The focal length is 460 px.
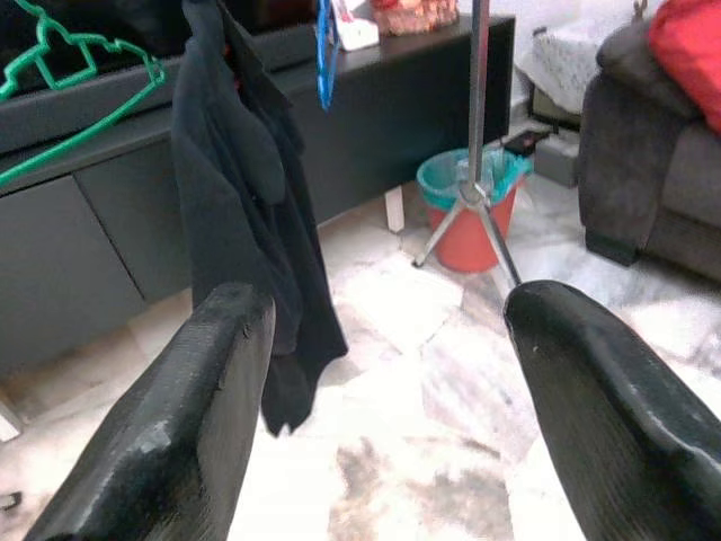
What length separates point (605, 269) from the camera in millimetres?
1186

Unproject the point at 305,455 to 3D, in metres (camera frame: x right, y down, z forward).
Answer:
(-0.117, 0.360, 0.887)

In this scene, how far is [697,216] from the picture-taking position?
935mm

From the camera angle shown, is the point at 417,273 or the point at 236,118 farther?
the point at 417,273

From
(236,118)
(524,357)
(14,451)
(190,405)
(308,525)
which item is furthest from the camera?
(14,451)

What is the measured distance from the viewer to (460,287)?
1.204 m

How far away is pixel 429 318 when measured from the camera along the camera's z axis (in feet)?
3.704

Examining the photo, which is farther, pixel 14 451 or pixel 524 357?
pixel 14 451

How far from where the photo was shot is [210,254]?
0.494 metres

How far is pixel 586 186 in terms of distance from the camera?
3.725 ft

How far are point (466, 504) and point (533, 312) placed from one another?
80.8cm

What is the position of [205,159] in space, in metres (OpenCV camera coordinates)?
(-0.160, -0.110, 0.456)

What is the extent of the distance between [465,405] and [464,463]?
0.124m

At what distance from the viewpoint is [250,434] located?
0.283ft

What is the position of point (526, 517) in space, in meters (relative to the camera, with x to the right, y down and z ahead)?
(0.265, 0.409, 0.755)

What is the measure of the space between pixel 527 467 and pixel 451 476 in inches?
5.41

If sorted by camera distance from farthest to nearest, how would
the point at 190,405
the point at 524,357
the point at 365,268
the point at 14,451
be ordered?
the point at 365,268 > the point at 14,451 > the point at 524,357 > the point at 190,405

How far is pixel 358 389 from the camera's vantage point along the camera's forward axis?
0.991 metres

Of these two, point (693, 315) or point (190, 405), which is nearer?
point (190, 405)

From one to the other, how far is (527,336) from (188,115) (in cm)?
44.8

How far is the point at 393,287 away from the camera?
123.7cm

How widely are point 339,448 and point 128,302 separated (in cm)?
52.6
